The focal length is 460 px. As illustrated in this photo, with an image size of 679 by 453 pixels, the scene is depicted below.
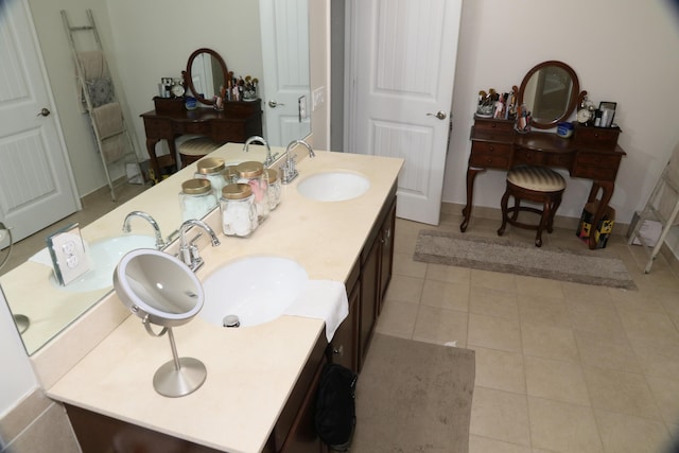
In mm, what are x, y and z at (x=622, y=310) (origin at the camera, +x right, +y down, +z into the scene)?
(1677, 497, 2734)

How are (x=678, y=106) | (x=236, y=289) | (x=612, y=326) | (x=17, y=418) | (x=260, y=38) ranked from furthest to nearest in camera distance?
(x=678, y=106)
(x=612, y=326)
(x=260, y=38)
(x=236, y=289)
(x=17, y=418)

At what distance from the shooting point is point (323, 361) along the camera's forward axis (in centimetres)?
142

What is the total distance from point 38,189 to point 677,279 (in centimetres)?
354

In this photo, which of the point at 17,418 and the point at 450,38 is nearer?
the point at 17,418

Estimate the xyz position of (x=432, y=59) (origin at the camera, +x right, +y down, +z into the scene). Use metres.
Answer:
(0.64, -1.15, 3.19)

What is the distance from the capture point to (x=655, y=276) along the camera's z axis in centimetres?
307

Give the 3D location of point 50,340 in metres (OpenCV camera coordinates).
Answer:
(-0.66, 0.26, 1.05)

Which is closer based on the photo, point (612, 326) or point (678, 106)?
point (612, 326)

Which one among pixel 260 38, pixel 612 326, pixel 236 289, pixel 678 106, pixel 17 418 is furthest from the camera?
pixel 678 106

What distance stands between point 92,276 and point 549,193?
9.62 ft

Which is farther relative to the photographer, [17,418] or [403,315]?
[403,315]

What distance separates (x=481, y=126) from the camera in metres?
3.38

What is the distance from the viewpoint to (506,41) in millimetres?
3266

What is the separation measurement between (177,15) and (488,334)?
212 cm

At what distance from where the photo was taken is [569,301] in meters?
2.80

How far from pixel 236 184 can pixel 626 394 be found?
2014mm

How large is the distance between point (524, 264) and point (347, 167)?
1.55 metres

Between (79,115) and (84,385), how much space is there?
65 centimetres

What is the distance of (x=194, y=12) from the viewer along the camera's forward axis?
4.93 feet

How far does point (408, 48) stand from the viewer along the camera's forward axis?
3242 mm

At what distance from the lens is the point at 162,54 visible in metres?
1.39

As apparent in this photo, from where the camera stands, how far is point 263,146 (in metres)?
2.07
